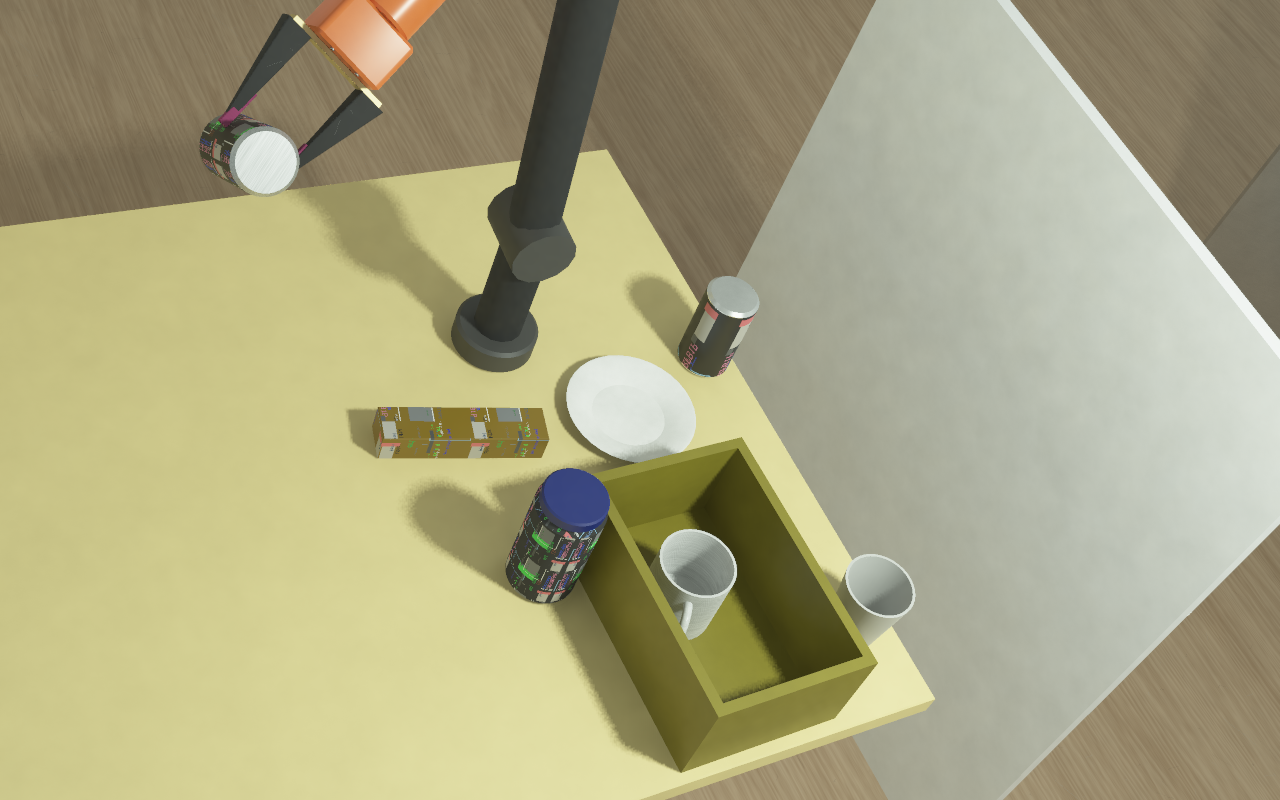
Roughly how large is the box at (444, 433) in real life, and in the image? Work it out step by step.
Real size: about 19.7 cm
Edges: (373, 433), (547, 433)
Size in the image = 547 - 373 = 174 px
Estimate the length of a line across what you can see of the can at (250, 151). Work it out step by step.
Real size: about 6.3 cm
Edges: (234, 184), (264, 123)
Size in the image = sqrt((264 - 234)^2 + (184 - 123)^2) = 68 px
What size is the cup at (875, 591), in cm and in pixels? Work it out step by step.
Real size: about 8.5 cm
Edges: (854, 559), (895, 621)
Size in the image = sqrt((895 - 854)^2 + (621 - 559)^2) = 74 px
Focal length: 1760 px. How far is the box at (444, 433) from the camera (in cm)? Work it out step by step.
Depth = focal length * real size / size in the image = 1760 * 19.7 / 174 = 199.3 cm
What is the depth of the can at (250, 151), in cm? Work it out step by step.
Depth = focal length * real size / size in the image = 1760 * 6.3 / 68 = 163.1 cm
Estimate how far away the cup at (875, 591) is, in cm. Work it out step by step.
Depth = focal length * real size / size in the image = 1760 * 8.5 / 74 = 202.2 cm
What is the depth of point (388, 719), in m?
1.751
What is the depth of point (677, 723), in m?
1.798
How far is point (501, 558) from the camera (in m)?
1.911
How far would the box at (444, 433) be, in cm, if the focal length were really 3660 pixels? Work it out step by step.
Depth = focal length * real size / size in the image = 3660 * 19.7 / 174 = 414.4 cm
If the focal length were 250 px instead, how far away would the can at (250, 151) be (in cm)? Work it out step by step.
Depth = focal length * real size / size in the image = 250 * 6.3 / 68 = 23.2 cm
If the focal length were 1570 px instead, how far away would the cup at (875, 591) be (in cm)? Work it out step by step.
Depth = focal length * real size / size in the image = 1570 * 8.5 / 74 = 180.3 cm
